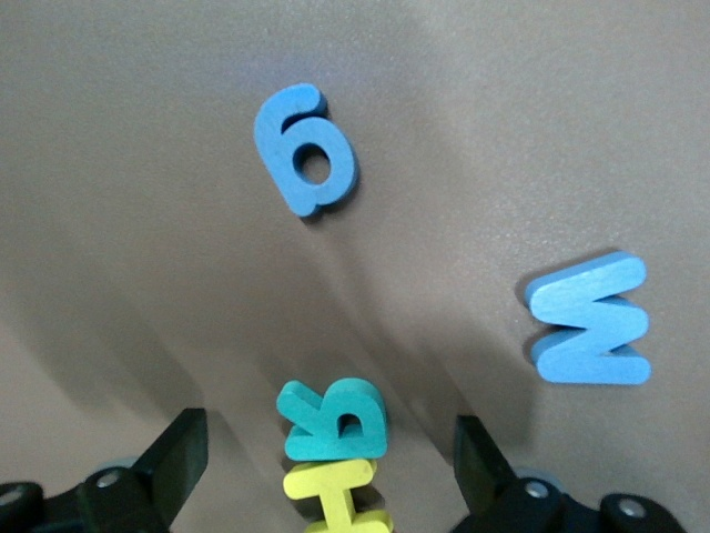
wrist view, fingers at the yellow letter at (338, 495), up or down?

down

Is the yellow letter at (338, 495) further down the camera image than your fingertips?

yes

